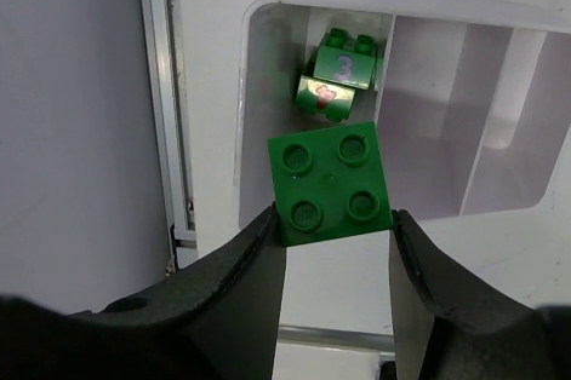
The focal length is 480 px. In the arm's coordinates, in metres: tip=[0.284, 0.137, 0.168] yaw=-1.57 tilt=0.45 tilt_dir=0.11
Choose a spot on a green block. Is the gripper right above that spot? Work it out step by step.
Green block: at (331, 184)
Going straight down, the gripper lands at: (338, 216)
Offset right in the picture ≈ -0.001 m
Offset up in the picture ≈ 0.016 m
Picture right, in the arm's axes = (cos(yaw), sin(yaw)) = (cos(-1.57), sin(-1.57)) = (0.001, -1.000)
Picture up, in the arm's axes = (-sin(yaw), cos(yaw)) = (1.000, 0.001)
Move = offset right × picture right + offset up × picture up = -0.001 × (0.001, -1.000) + 0.016 × (1.000, 0.001) = (0.016, 0.001) m
Target = tip + move = (0.284, 0.137) + (0.016, 0.001) = (0.300, 0.138) m
Length of the move = √(0.016² + 0.001²) = 0.016 m
Lined up (within 0.02 m)? 0.016 < 0.02, so yes
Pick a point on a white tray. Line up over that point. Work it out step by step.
White tray: at (456, 15)
Going straight down, the gripper lands at: (338, 216)
Offset right in the picture ≈ 0.039 m
Offset up in the picture ≈ 0.054 m
Picture right, in the arm's axes = (cos(yaw), sin(yaw)) = (cos(-1.57), sin(-1.57)) = (0.001, -1.000)
Picture up, in the arm's axes = (-sin(yaw), cos(yaw)) = (1.000, 0.001)
Move = offset right × picture right + offset up × picture up = 0.039 × (0.001, -1.000) + 0.054 × (1.000, 0.001) = (0.054, -0.039) m
Target = tip + move = (0.284, 0.137) + (0.054, -0.039) = (0.338, 0.098) m
Length of the move = √(0.054² + (-0.039)²) = 0.067 m
Lined up before moving (within 0.02 m)? 0.067 ≥ 0.02, so no
